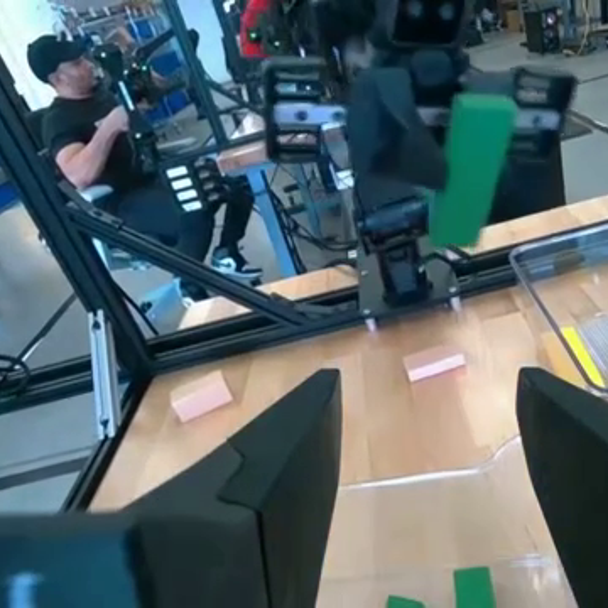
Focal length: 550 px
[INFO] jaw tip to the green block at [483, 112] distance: 148 mm.
